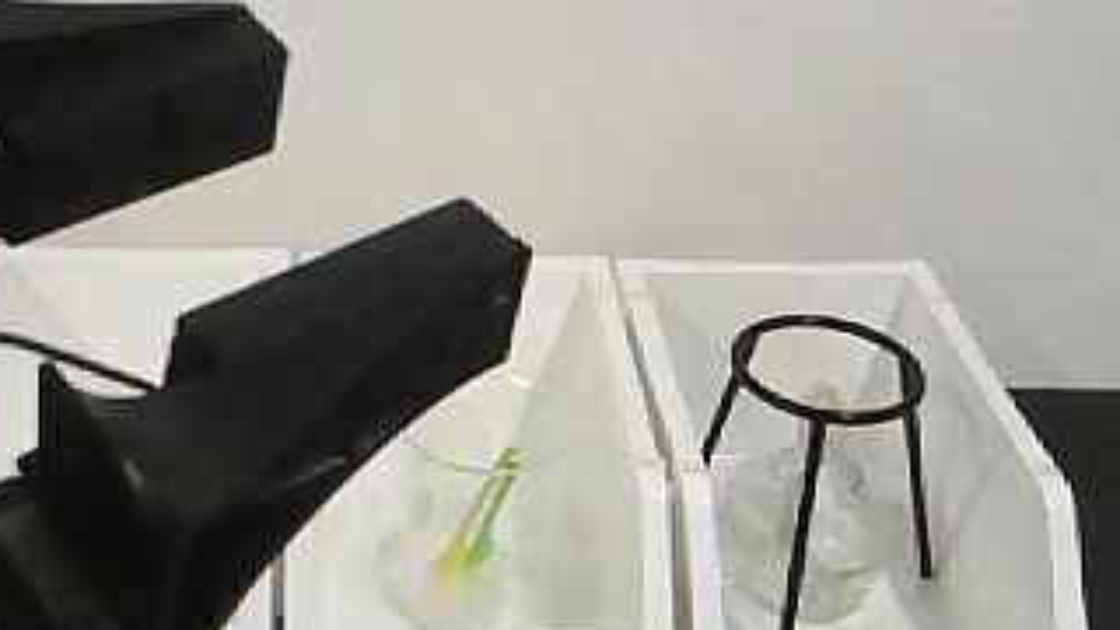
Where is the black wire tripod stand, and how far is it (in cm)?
(740, 379), 86.2 cm
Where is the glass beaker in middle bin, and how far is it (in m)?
(484, 579), 0.805 m
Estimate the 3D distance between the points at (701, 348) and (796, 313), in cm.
4.9
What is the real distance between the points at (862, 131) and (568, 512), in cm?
25.3
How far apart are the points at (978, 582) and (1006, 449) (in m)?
0.064
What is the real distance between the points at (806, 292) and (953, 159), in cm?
12.6
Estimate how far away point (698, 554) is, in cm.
68.5
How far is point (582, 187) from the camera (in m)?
0.909
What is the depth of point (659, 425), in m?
0.736
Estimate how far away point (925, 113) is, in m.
0.893
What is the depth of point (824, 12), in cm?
86.6
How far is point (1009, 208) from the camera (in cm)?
92.0
